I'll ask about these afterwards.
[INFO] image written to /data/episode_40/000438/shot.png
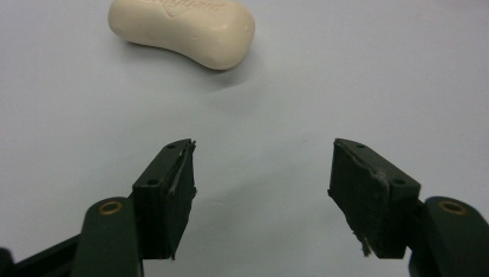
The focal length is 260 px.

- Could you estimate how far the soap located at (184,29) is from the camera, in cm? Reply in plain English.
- The depth of the soap located at (184,29) is 15.0 cm.
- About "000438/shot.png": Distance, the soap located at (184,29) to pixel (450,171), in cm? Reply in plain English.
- The 3D distance between the soap located at (184,29) and pixel (450,171) comes to 18.3 cm.
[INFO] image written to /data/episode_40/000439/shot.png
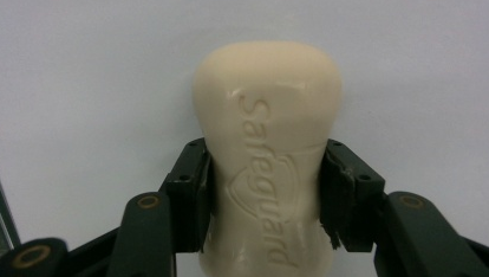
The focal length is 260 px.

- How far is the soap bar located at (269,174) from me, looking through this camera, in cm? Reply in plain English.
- Judging by eye, the soap bar located at (269,174) is 8.2 cm from the camera.
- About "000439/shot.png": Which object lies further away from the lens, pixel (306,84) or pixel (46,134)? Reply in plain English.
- Comparing pixel (306,84) with pixel (46,134), the object at greater depth is pixel (46,134).
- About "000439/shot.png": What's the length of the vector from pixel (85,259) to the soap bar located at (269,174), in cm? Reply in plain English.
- As the crow flies, pixel (85,259) to the soap bar located at (269,174) is 5.4 cm.
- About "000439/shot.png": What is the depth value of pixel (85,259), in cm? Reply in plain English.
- Looking through the camera, pixel (85,259) is about 6.1 cm away.
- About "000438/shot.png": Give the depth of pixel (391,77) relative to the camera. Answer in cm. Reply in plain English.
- The camera depth at pixel (391,77) is 19.0 cm.
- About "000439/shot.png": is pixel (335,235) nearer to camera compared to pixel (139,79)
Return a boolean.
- True
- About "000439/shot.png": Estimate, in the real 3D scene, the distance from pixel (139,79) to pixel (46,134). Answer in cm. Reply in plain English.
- The straight-line distance between pixel (139,79) and pixel (46,134) is 4.9 cm.
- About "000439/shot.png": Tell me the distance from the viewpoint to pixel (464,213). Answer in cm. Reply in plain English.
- The range from the camera to pixel (464,213) is 11.9 cm.
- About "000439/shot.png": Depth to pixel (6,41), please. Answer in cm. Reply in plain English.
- Pixel (6,41) has a depth from the camera of 10.4 cm.
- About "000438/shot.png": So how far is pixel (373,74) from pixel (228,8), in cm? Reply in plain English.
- The estimated distance from pixel (228,8) to pixel (373,74) is 11.6 cm.
